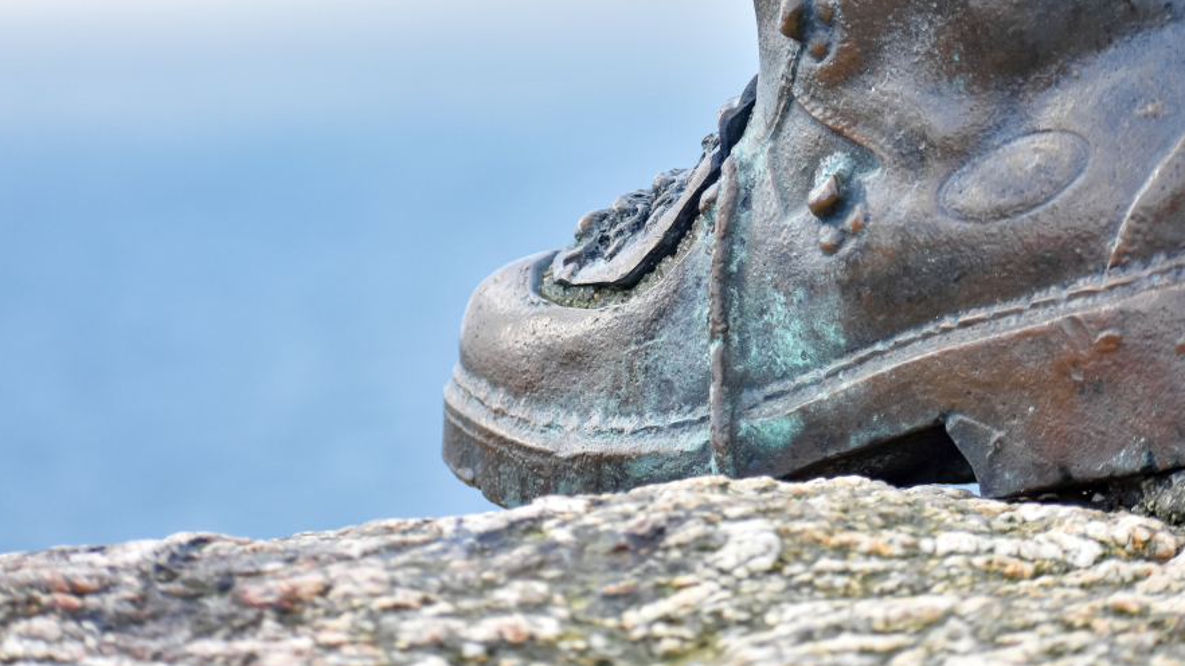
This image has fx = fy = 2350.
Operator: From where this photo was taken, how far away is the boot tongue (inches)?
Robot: Approximately 31.3 inches
